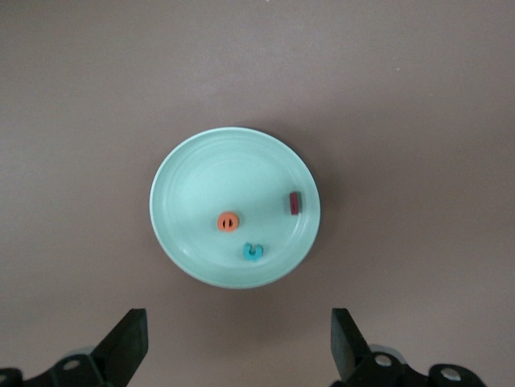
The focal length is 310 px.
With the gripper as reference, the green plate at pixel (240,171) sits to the left.
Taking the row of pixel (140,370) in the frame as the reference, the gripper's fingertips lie above it.
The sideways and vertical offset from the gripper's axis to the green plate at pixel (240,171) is 0.01 metres to the left and 0.07 metres up.
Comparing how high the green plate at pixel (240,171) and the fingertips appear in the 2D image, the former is higher.
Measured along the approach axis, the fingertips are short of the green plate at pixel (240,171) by 0.21 metres.
